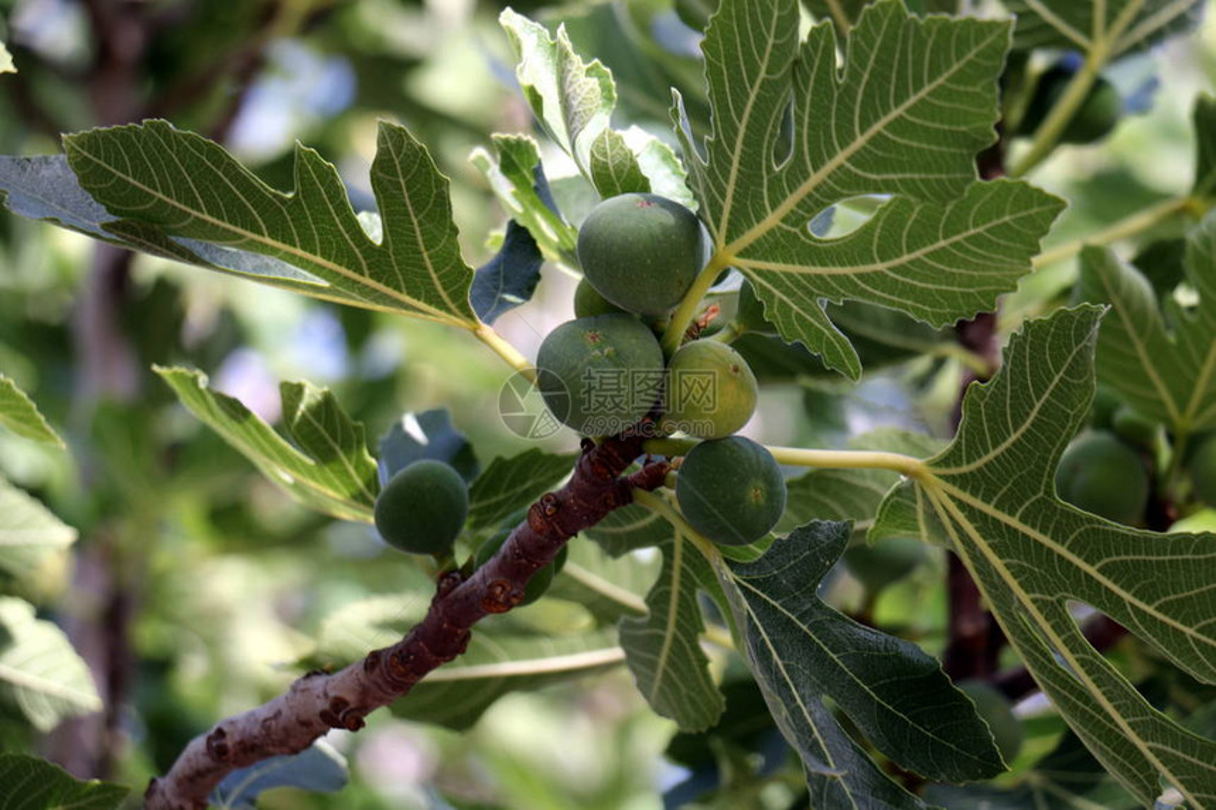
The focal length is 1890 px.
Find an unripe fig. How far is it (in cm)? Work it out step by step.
Position in the image: (641, 252)
Endpoints: (583, 224), (694, 277)
Size in the image = √((694 − 583)² + (277 − 224)²) = 123 px
Physical size ≈ 3.8 cm
Distance = focal length × physical size / size in the image = 1890 × 3.8 / 123 = 58.4 cm
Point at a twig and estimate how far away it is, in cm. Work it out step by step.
Position in the image: (420, 643)
Endpoints: (149, 809), (662, 461)
Size in the image = √((662 − 149)² + (809 − 461)²) = 620 px
Physical size ≈ 20.9 cm
Distance = focal length × physical size / size in the image = 1890 × 20.9 / 620 = 63.7 cm
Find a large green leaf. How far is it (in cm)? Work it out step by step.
Position in the image: (284, 224)
Endpoints: (69, 161), (471, 269)
Size in the image = √((471 − 69)² + (269 − 161)²) = 416 px
Physical size ≈ 13.4 cm
Distance = focal length × physical size / size in the image = 1890 × 13.4 / 416 = 60.9 cm
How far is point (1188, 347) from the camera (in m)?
0.778
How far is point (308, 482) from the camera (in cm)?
68.7
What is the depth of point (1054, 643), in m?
0.625
